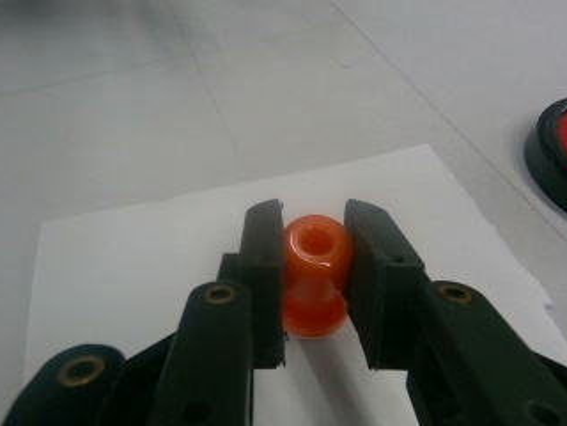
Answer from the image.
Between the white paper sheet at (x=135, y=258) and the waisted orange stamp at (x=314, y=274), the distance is 7.4cm.
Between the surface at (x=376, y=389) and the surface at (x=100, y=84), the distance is 17.8cm.
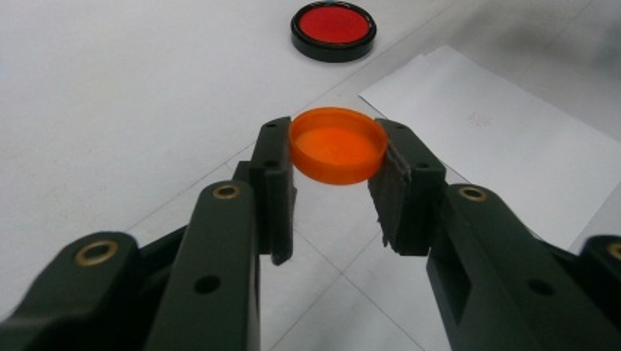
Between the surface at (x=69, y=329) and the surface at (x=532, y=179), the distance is 22.4cm.
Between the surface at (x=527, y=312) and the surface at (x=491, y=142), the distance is 19.0cm.
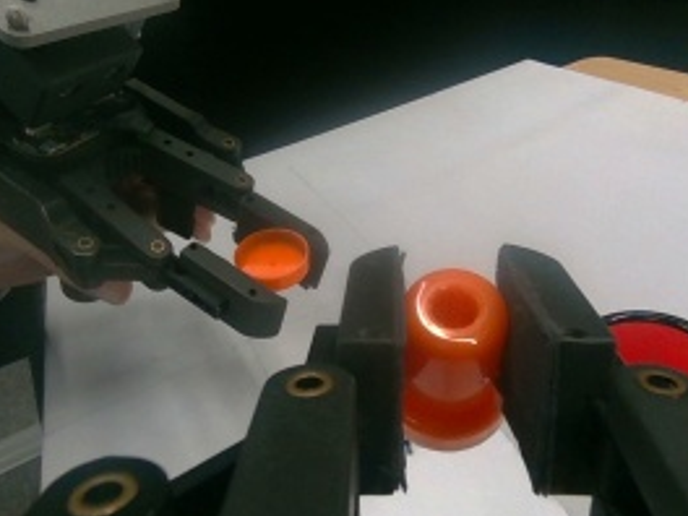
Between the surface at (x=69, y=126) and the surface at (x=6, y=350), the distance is 128.3cm.
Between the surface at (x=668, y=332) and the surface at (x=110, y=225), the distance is 22.4cm.
